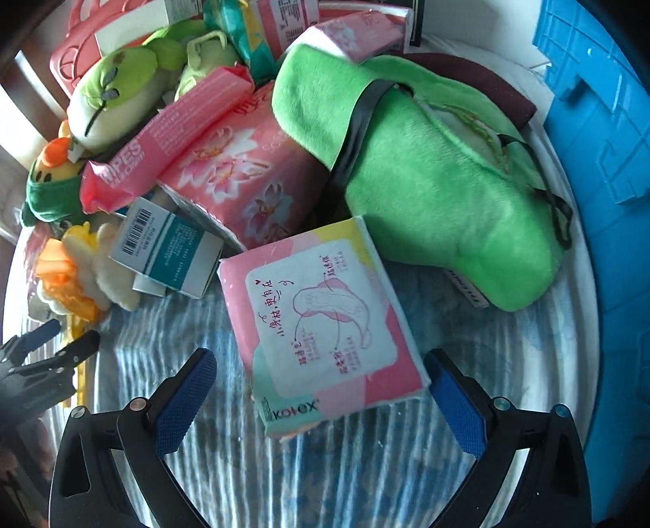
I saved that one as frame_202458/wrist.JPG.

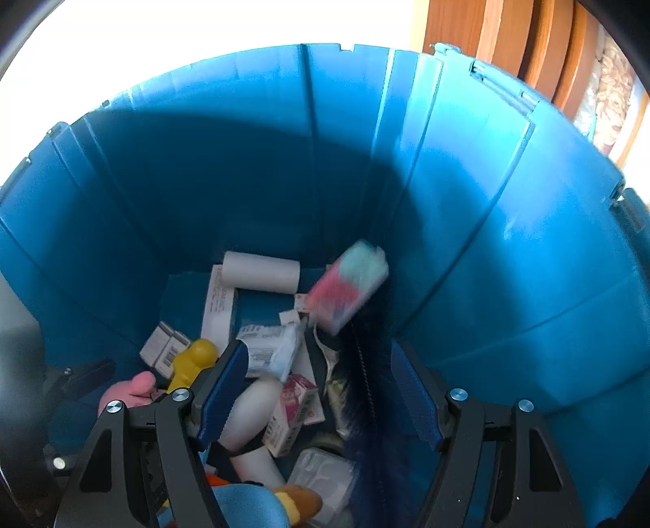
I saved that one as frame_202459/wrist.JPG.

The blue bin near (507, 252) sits 9.3 cm from the camera.
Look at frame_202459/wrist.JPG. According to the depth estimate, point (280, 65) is 14.5 cm from the camera.
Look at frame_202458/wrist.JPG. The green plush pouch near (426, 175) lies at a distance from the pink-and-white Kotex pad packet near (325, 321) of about 7.3 cm.
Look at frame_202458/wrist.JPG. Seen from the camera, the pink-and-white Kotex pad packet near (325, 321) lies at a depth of 9.2 cm.
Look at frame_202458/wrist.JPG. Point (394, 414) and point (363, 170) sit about 12.5 cm from each other.
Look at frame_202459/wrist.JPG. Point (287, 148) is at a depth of 21.3 cm.
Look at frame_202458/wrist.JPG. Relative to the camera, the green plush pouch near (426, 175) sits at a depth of 9.2 cm.
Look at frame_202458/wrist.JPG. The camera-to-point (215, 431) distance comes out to 12.1 cm.
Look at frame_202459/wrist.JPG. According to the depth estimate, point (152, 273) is 30.2 cm from the camera.
